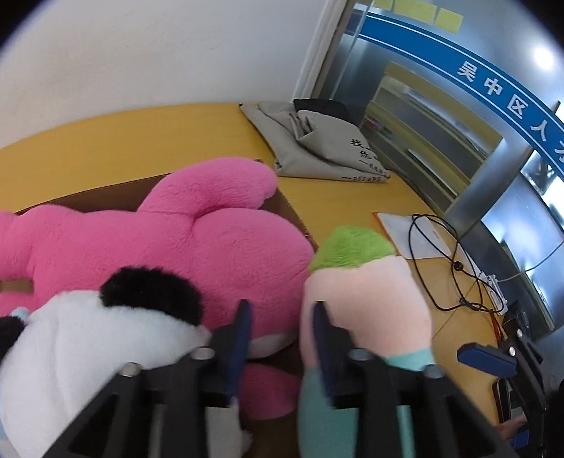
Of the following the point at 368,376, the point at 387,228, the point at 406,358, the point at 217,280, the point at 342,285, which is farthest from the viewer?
the point at 387,228

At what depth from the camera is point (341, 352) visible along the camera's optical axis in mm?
80

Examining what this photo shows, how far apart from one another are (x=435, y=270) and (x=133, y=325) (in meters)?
0.481

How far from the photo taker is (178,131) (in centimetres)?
48.3

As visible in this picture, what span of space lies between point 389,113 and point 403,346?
2.390ft

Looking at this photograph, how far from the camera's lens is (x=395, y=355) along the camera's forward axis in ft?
0.313

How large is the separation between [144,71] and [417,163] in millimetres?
782

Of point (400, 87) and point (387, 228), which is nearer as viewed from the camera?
point (387, 228)

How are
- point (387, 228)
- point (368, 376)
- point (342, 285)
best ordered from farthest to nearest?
1. point (387, 228)
2. point (342, 285)
3. point (368, 376)

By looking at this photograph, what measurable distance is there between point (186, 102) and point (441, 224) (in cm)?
76.9

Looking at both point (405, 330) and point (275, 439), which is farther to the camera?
point (275, 439)

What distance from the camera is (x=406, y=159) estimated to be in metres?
0.631

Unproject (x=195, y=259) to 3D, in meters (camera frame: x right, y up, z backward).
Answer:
(-0.061, -0.022, -0.167)

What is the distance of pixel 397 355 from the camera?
9.5 cm

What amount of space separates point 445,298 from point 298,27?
0.812m

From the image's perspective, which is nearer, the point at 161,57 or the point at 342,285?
the point at 342,285

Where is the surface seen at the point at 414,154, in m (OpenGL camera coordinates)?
(0.376, 0.214, -0.605)

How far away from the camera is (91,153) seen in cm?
36.1

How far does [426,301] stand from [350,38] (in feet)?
2.681

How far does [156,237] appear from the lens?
0.539ft

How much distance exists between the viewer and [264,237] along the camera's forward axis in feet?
0.585

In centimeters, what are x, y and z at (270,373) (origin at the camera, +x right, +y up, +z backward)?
(-0.9, -11.6, -17.5)

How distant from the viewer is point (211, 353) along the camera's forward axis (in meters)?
0.076
